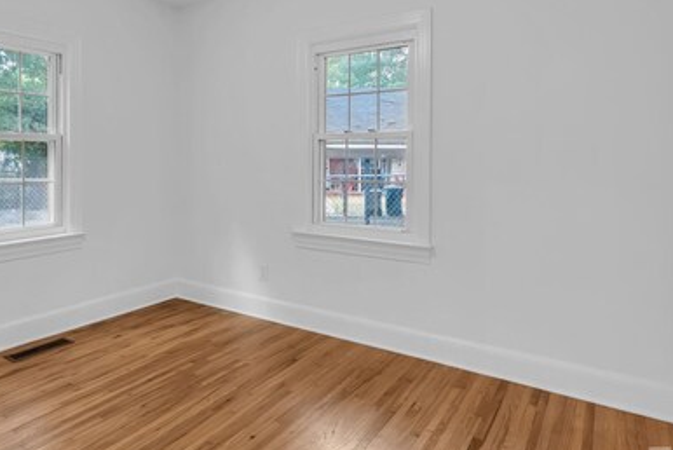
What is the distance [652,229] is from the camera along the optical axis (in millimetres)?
2712

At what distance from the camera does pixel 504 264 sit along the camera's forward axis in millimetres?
3074

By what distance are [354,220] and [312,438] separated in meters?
1.66

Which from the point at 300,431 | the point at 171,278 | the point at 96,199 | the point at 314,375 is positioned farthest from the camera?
the point at 171,278

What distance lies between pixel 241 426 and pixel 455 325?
1.49m

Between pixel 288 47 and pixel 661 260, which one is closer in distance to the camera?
pixel 661 260

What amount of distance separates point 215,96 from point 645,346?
3.33 m

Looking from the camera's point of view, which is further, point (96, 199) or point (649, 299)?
point (96, 199)

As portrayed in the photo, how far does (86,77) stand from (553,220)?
130 inches

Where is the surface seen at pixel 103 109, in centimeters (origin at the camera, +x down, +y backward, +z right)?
(-91, -362, -184)

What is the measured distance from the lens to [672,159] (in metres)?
2.63

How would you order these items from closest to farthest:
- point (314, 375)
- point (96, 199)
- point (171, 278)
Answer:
point (314, 375), point (96, 199), point (171, 278)

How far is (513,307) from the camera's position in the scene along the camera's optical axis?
3.08m

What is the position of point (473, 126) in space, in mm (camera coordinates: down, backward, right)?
(-610, -3085, 807)

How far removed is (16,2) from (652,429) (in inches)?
171

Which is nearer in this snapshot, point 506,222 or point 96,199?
point 506,222

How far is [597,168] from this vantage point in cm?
279

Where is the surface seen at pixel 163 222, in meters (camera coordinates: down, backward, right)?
(-0.03, -4.28, -1.57)

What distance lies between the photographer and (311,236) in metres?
3.72

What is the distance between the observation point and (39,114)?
325cm

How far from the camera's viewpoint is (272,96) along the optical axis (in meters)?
3.81

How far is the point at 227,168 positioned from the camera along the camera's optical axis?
409cm

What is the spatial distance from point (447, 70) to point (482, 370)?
182cm
